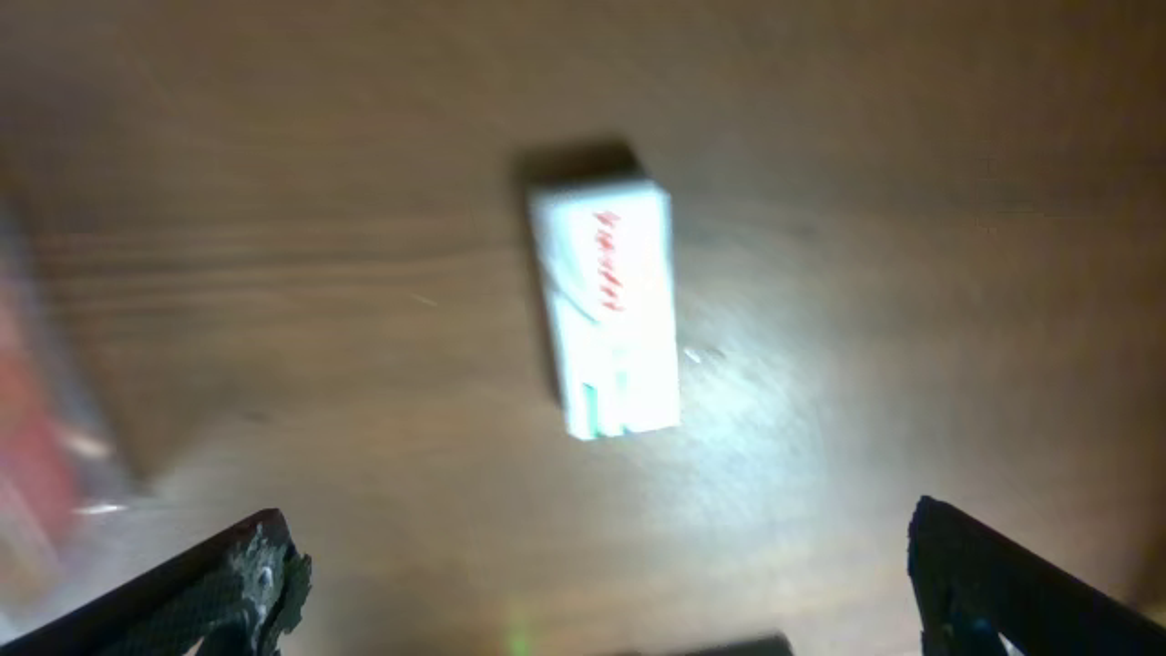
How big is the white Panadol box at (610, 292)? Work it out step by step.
Physical size ≈ 12.4 cm
Opposite edges: (596, 180), (628, 432)
Size in pixels = √((628 − 596)² + (432 − 180)²) = 254 px
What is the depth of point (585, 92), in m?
0.244
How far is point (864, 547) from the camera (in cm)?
40.3
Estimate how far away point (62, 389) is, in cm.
26.4
